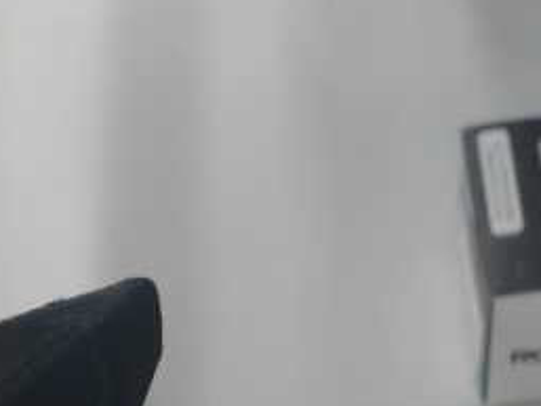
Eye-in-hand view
### what depth is pixel (139, 106) at
Use a full sentence.
Pixel (139, 106) lies at roughly 46.3 cm from the camera.

### How much greater is the camera distance to pixel (226, 15) than to pixel (215, 367)? Use a full sentence.
Taking pixel (215, 367) as the reference, pixel (226, 15) is farther away by 9.2 cm.

### Depth to pixel (430, 266), please. Use a full sentence.
The distance between the camera and pixel (430, 266) comes out to 41.0 cm.

### What's the camera's distance to pixel (369, 19)? Use a full sentence.
Pixel (369, 19) appears at a camera distance of 48.0 cm.

### How far back from the lens is pixel (428, 259)? Use a full sentence.
The distance between the lens and pixel (428, 259) is 41.2 cm.

### Estimate the distance from the camera to pixel (291, 83). Use a full sentence.
The distance between the lens and pixel (291, 83) is 46.4 cm.

